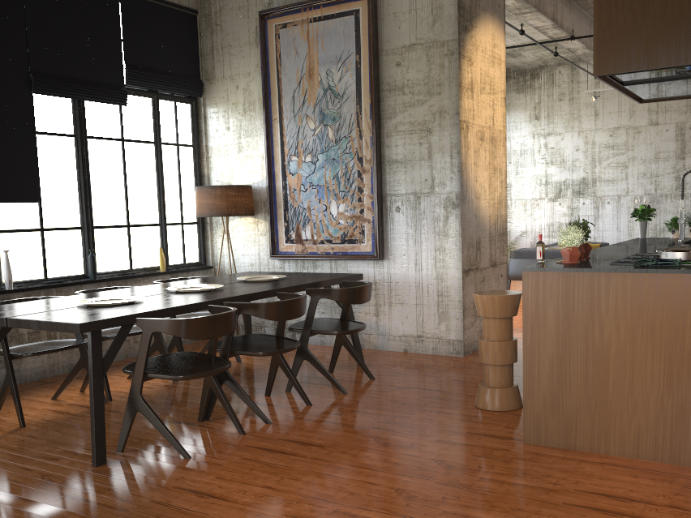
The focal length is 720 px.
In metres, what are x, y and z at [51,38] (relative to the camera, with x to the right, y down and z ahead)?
(-3.16, -2.37, 7.90)

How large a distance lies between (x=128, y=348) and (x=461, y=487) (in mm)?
5573

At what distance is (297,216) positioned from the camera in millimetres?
9120

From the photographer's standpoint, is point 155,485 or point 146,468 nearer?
point 155,485

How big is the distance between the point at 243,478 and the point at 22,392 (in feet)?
11.9

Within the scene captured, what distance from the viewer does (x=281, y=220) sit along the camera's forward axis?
9262mm

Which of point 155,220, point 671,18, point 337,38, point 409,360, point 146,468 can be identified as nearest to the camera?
point 671,18

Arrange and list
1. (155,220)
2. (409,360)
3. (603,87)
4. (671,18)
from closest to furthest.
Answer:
(671,18), (409,360), (155,220), (603,87)

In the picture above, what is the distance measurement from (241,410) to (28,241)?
10.8 feet

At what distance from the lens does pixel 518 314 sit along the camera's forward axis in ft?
36.5

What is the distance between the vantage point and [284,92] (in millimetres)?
9088

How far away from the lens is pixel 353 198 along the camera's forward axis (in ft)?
28.4

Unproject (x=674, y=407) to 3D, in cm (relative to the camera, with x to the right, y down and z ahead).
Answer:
(210, 95, 451)

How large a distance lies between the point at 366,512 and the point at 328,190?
538 cm

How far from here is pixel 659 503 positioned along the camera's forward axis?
3.95 meters

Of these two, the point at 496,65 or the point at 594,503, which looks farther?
the point at 496,65

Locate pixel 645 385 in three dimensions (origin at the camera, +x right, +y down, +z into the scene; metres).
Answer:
(1.94, 0.82, 4.59)

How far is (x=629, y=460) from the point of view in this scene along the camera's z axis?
4627 mm

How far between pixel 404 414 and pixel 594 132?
14.0 meters

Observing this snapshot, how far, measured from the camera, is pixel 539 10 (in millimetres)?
11251

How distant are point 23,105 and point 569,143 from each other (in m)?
14.0

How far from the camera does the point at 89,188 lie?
27.4 ft

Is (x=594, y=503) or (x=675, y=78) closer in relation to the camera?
(x=594, y=503)
